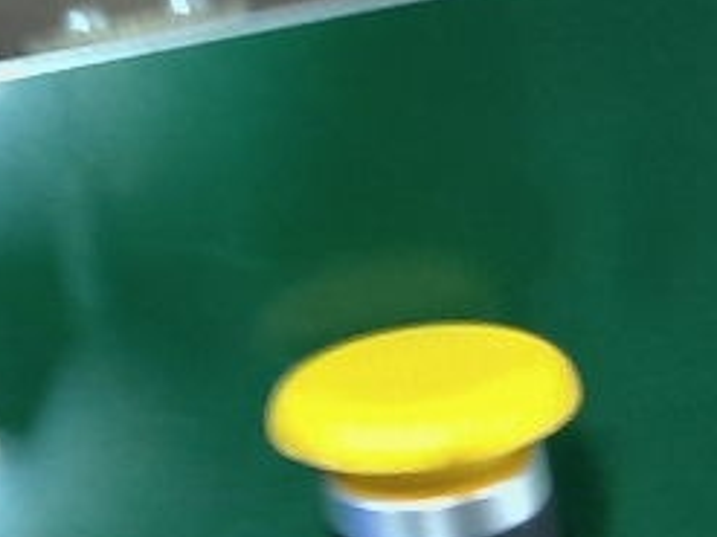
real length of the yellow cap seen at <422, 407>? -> 43 mm
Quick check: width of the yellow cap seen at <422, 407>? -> 24 mm
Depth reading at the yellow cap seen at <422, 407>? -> 181 mm
